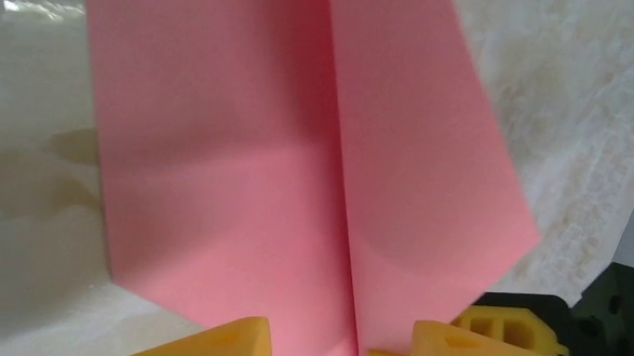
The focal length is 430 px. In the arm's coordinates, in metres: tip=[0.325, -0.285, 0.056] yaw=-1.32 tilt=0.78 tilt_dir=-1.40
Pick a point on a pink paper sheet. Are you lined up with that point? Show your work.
Pink paper sheet: at (212, 13)
Going straight down, the gripper lands at: (241, 255)
Error right in the image ≈ 0.002 m
Error up in the image ≈ 0.064 m
Image right, in the arm's axes = (cos(yaw), sin(yaw)) = (cos(-1.32), sin(-1.32)) = (0.248, -0.969)
Image up, in the arm's axes = (-sin(yaw), cos(yaw)) = (0.969, 0.248)
Move = error right × image right + error up × image up = 0.002 × (0.248, -0.969) + 0.064 × (0.969, 0.248) = (0.063, 0.014) m
New position = tip + move = (0.325, -0.285) + (0.063, 0.014) = (0.388, -0.271) m
Distance to move = √(0.063² + 0.014²) = 0.065 m
Lined up (within 0.02 m)? 0.065 ≥ 0.02, so no
